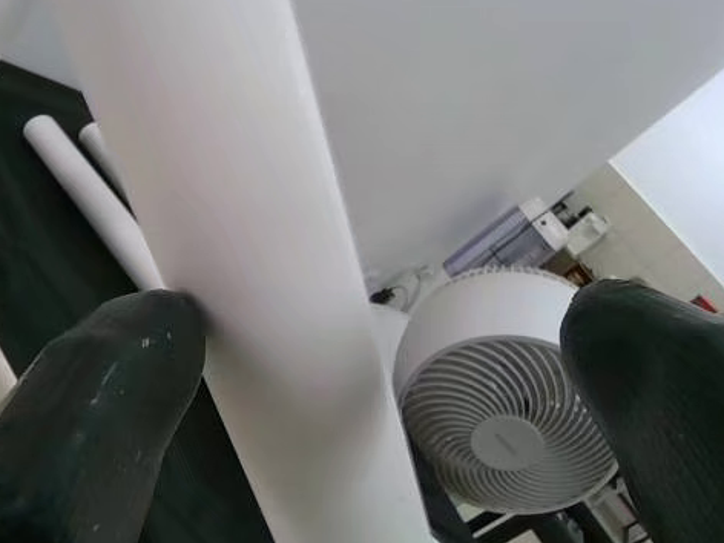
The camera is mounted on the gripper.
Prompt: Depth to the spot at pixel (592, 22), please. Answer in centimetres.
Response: 87.4 centimetres.

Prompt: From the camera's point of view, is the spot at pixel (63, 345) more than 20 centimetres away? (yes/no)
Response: No.

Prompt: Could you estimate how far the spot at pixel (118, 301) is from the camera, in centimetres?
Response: 8.1 centimetres.

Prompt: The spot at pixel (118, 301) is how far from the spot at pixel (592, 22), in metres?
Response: 0.937 metres.

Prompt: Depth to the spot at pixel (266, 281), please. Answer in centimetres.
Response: 9.2 centimetres.

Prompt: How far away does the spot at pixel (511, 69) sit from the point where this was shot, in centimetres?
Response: 86.5 centimetres.

